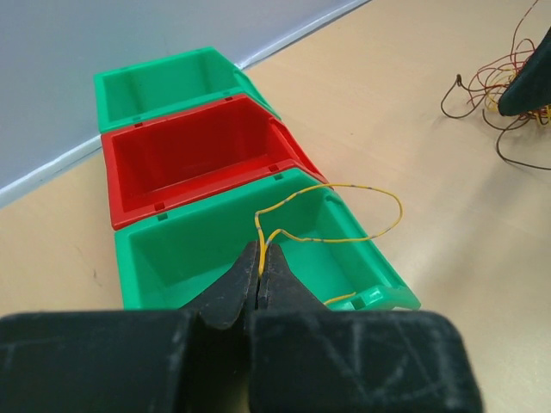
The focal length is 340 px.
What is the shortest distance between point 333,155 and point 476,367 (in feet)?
0.788

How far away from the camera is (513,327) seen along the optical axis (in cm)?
24.7

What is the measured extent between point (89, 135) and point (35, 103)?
6.9 centimetres

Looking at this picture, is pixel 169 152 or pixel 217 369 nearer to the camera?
pixel 217 369

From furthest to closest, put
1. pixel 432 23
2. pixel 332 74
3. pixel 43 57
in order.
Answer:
pixel 432 23
pixel 332 74
pixel 43 57

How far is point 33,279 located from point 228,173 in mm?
206

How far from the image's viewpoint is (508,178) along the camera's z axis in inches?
13.52

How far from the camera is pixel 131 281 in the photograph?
0.200 metres

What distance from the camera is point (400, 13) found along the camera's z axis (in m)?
0.628

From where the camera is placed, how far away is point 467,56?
1.675ft

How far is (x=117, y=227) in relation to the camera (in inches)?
8.97

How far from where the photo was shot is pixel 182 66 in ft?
1.312

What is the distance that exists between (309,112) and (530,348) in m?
0.332

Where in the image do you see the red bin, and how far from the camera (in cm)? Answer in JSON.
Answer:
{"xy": [189, 155], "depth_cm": 34.5}

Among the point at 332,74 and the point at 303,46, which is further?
the point at 303,46

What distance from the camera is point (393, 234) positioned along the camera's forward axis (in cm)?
30.7

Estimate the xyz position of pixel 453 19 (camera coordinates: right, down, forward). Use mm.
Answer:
(315, -345, 598)

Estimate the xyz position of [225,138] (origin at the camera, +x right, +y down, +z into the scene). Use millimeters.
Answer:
(-55, -75, 348)
